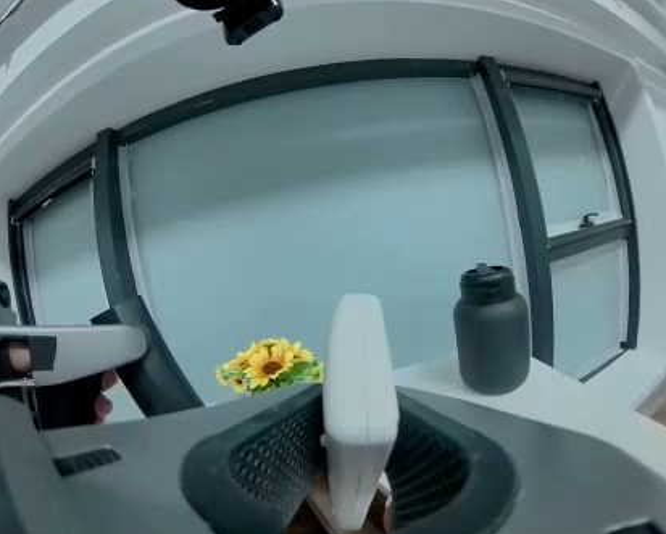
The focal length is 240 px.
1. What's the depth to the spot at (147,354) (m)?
0.142 meters.
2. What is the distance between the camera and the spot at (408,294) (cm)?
88.5 centimeters, roughly.
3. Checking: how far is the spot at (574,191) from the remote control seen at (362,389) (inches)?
It's about 58.0 inches.
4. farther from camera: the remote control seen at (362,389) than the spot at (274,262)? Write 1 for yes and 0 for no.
0
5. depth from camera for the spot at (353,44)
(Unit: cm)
The depth is 68.0 centimeters.
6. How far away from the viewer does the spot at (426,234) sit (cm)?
Its depth is about 87.3 centimeters.
